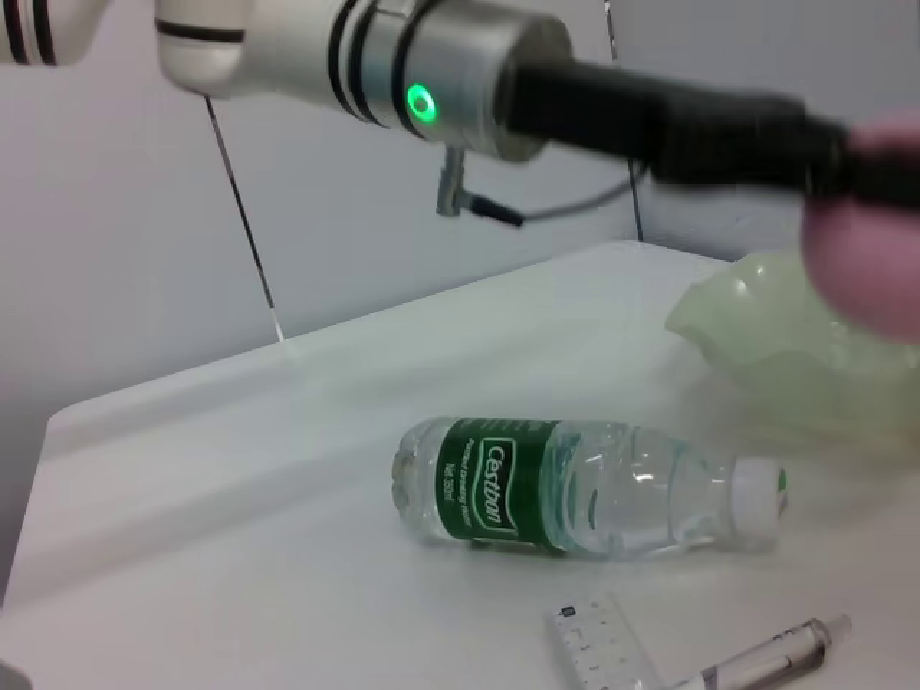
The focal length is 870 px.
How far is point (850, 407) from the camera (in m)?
0.43
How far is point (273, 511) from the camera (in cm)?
51.1
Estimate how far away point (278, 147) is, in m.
0.81
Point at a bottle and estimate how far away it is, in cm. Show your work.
Position in the image: (577, 485)
Edges: (392, 482), (786, 496)
Size in the image = √((786 - 392)² + (496 - 482)²) = 394 px
Physical size ≈ 18.0 cm
Depth = focal length × physical size / size in the image = 870 × 18.0 / 394 = 39.7 cm
